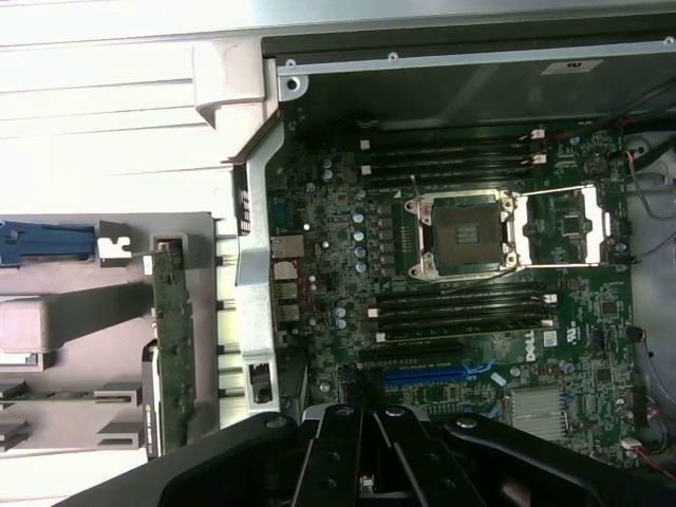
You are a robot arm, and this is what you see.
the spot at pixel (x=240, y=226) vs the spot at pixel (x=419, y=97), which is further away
spot at pixel (x=419, y=97)

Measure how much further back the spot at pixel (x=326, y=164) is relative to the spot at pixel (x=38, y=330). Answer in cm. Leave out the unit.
12.1

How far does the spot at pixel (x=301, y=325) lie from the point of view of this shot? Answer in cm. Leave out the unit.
34.9

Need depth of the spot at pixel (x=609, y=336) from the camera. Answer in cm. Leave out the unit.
35.7

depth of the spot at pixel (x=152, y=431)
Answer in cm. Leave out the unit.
29.3

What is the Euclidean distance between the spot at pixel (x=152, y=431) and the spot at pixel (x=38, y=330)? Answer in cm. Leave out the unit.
11.3

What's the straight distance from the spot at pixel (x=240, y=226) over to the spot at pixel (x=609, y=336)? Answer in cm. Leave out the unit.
33.1

